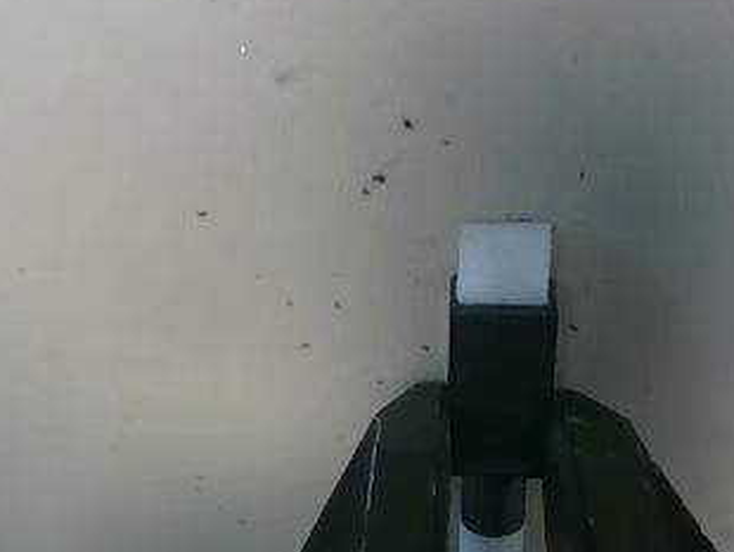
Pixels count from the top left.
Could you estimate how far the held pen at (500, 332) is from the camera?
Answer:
Approximately 110 millimetres.
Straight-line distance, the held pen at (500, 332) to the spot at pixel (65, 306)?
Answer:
Just about 52 millimetres.
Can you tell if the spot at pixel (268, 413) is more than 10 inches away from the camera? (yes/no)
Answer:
no
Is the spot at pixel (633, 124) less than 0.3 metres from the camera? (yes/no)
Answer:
yes
